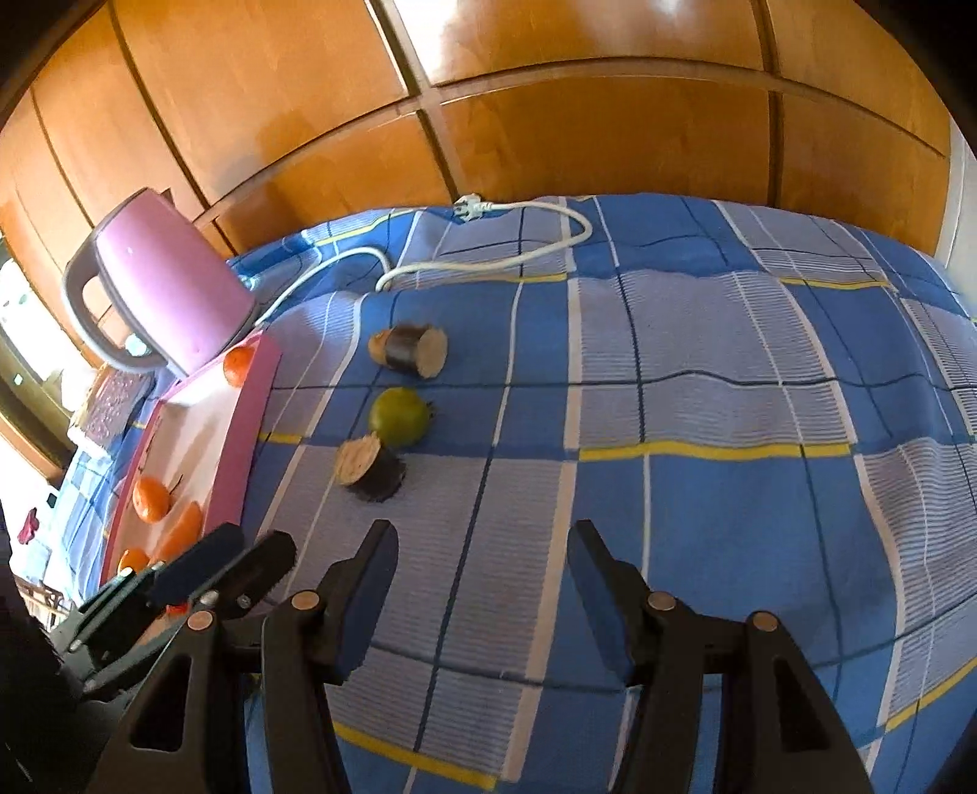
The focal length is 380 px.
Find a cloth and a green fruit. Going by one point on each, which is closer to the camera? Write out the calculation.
Cloth: pixel (748, 389), depth ≈ 17.0 cm
Green fruit: pixel (398, 415), depth ≈ 19.5 cm
Comparison: 17.0 < 19.5
Answer: cloth
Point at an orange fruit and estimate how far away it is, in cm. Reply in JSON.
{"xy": [239, 360], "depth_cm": 27.2}
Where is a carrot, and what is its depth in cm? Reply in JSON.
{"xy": [181, 535], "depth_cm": 19.1}
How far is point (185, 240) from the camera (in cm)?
27.7
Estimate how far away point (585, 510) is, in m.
0.161
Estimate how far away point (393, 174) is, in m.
0.362
